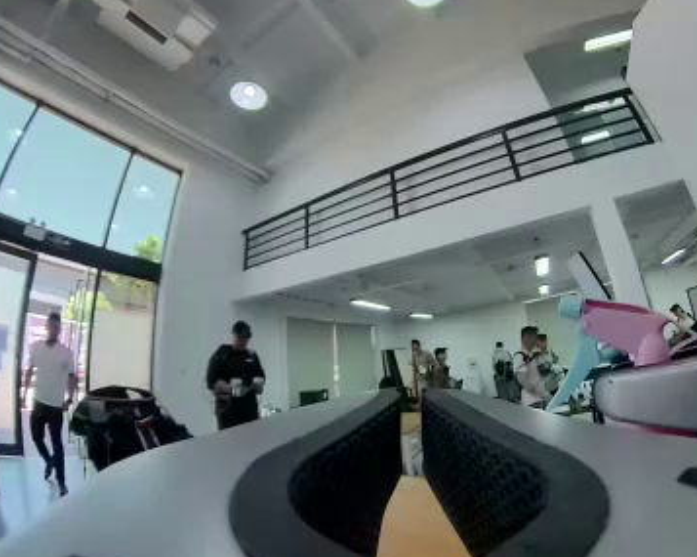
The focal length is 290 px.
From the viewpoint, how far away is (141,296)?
10.767 feet

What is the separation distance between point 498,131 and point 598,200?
112.7 cm

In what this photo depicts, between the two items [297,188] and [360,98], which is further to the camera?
[297,188]

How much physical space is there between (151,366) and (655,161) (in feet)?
17.26

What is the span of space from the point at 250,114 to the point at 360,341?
467.0cm

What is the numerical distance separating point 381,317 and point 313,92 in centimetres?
466.4

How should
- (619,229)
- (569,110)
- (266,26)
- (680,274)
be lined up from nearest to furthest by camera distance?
1. (619,229)
2. (569,110)
3. (266,26)
4. (680,274)

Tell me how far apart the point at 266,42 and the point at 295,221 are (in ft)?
7.75

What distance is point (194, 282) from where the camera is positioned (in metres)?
3.65

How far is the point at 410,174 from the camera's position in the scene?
279.8 centimetres

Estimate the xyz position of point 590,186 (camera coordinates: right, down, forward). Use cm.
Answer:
(180.8, -67.2, 168.1)

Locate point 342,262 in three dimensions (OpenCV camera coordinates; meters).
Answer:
(-0.062, -0.156, 3.005)

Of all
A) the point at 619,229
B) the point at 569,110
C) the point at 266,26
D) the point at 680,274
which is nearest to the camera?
the point at 619,229

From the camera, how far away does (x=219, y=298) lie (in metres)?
3.88

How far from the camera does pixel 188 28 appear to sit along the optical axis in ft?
7.70

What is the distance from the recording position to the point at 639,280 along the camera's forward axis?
140.8cm

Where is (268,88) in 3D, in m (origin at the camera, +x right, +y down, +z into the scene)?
(-1.258, -2.676, 3.790)

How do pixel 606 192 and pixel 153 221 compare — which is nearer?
pixel 606 192

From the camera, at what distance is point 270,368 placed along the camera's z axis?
13.960 feet

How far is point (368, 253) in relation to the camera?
2.83 m

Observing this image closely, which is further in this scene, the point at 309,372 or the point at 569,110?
the point at 309,372

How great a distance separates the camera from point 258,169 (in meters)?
4.24

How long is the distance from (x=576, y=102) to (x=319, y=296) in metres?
4.27
